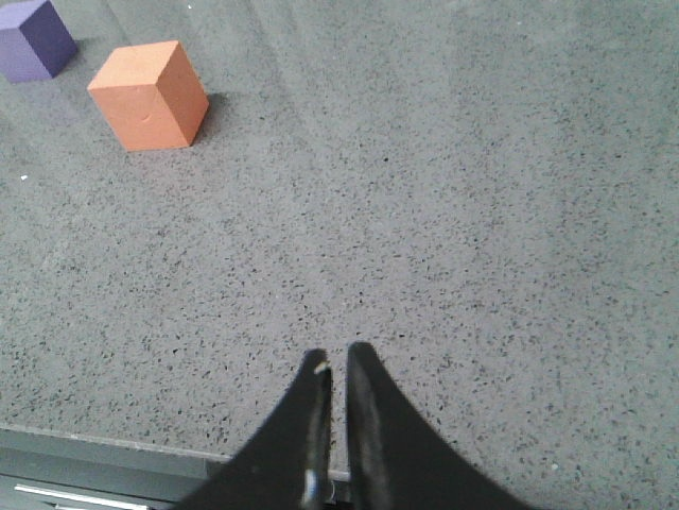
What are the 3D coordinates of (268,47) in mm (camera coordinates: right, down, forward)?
(-67, -195, 524)

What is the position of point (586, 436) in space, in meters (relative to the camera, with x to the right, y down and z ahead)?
(0.110, 0.085, 0.232)

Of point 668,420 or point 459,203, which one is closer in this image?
point 668,420

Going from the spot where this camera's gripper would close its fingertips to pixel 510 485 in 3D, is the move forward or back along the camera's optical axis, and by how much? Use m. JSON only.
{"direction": "forward", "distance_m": 0.109}

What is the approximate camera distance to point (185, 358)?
0.987 feet

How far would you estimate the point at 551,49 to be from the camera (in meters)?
0.42

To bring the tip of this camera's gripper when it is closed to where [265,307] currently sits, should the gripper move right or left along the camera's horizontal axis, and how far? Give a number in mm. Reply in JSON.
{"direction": "left", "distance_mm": 45}

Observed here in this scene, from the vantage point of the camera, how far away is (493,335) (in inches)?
10.69

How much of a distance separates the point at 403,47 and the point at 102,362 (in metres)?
0.35

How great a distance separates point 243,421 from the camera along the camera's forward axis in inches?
10.58

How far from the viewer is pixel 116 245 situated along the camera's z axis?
0.38 m

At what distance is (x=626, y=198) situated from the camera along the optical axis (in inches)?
12.26

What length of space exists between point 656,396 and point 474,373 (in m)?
0.08

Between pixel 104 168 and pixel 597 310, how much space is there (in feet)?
1.26

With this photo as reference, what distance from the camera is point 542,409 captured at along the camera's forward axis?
24.2 cm

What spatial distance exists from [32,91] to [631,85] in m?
0.57

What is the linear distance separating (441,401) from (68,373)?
21.7cm

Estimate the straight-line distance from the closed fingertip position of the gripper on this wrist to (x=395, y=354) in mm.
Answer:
164

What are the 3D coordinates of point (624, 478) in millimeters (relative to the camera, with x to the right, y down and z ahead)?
(119, 97, 218)

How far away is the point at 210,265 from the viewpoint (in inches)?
13.57

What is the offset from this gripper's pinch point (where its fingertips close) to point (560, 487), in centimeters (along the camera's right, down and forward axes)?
(9.1, 7.0, 10.4)

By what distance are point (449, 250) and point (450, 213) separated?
31mm

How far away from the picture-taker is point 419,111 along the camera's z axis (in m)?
0.41

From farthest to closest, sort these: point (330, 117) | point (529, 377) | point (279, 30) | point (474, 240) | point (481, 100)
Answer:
1. point (279, 30)
2. point (330, 117)
3. point (481, 100)
4. point (474, 240)
5. point (529, 377)

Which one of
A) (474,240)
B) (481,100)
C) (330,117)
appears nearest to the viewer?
(474,240)

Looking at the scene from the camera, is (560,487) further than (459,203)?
No

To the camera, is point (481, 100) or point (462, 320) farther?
point (481, 100)
